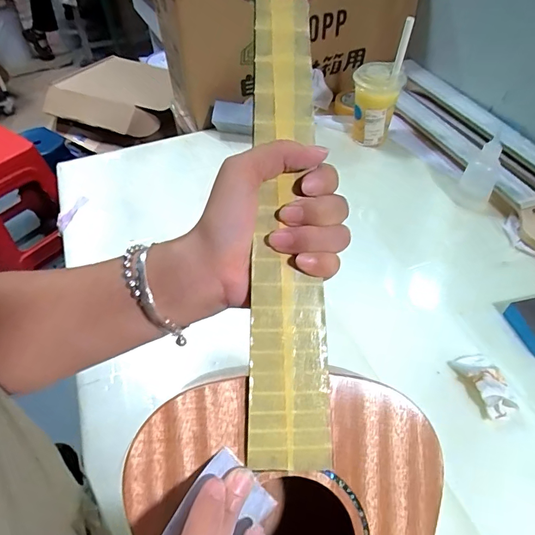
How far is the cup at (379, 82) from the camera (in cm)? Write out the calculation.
Edges: (410, 16), (362, 145)
True span ≈ 24.8 cm
Apparent span = √((410 − 362)² + (145 − 16)²) = 138 px
Focal length ≈ 410 px
Depth = focal length × true span / apparent span = 410 × 24.8 / 138 = 73.7 cm
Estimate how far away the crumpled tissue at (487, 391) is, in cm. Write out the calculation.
Edges: (461, 356), (507, 418)
True span ≈ 8.5 cm
Apparent span = √((507 − 461)² + (418 − 356)²) = 77 px
Depth = focal length × true span / apparent span = 410 × 8.5 / 77 = 45.3 cm
